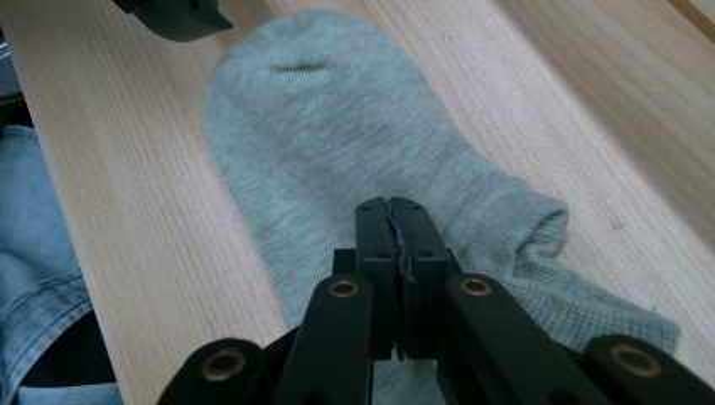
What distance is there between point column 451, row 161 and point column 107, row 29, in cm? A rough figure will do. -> Roughly 15 cm in a straight line.
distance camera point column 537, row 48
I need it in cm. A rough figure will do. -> Maybe 12 cm.
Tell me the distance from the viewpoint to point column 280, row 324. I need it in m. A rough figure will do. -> Around 0.11 m.
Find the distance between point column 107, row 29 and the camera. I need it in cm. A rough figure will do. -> Estimated at 15 cm.
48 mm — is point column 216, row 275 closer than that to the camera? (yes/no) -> no
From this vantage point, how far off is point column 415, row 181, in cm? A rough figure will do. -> That's 10 cm.
